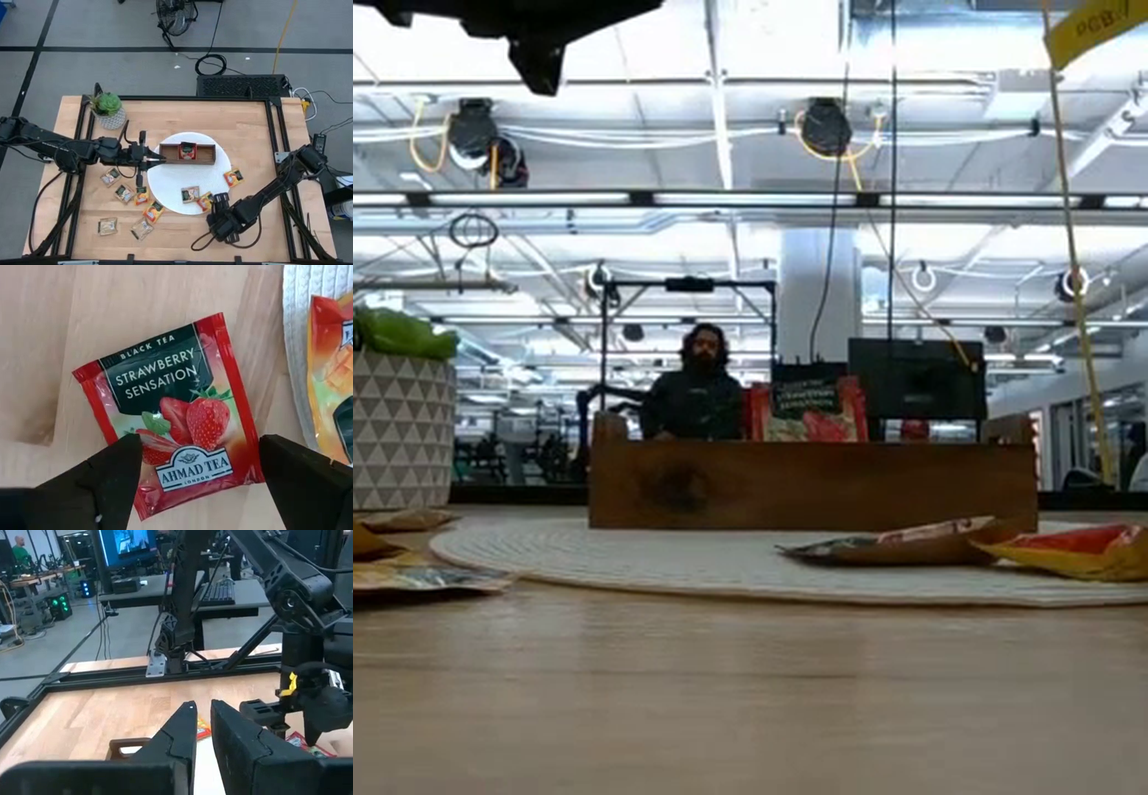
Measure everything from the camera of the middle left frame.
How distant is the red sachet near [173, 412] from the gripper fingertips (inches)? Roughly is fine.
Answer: 1 inch.
